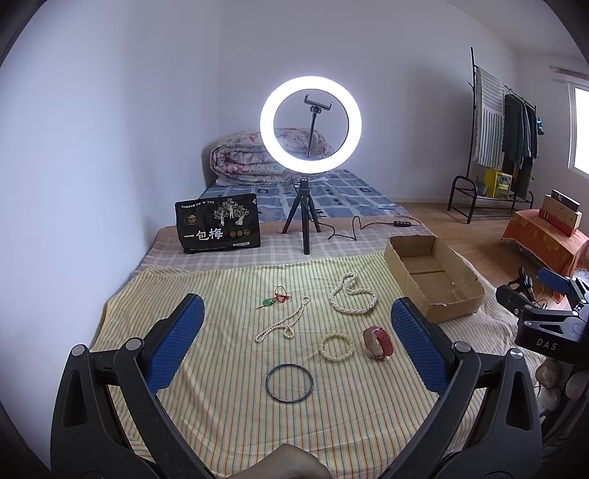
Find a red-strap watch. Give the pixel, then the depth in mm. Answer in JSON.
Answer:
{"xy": [377, 343], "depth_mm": 300}

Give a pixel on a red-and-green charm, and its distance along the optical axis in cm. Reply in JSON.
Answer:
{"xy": [274, 299], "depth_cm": 45.1}

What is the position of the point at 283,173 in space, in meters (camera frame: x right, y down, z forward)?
(-0.071, -0.356, 1.337)

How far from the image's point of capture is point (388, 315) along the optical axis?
15.72 inches

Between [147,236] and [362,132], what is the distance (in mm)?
1746

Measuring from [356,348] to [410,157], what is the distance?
6.575 feet

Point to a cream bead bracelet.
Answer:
(335,346)

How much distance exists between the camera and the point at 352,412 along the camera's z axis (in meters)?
0.233

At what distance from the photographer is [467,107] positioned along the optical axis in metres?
1.592

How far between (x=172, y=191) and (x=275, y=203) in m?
0.453

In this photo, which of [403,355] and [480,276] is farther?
[480,276]

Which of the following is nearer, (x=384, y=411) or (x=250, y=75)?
(x=384, y=411)

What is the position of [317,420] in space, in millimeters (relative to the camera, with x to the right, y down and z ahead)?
(30, 253, 228)

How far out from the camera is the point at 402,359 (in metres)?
0.306

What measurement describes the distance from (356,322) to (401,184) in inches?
75.61

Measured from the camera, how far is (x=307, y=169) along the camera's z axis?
583 millimetres

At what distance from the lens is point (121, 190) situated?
1.501ft

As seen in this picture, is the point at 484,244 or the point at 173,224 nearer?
the point at 173,224

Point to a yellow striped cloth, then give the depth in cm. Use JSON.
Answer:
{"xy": [221, 405], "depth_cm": 24.0}

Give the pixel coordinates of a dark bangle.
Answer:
(289, 382)

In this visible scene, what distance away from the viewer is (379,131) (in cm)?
172.4

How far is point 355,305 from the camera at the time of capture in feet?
1.415

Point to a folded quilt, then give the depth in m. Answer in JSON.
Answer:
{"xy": [250, 158], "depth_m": 1.259}
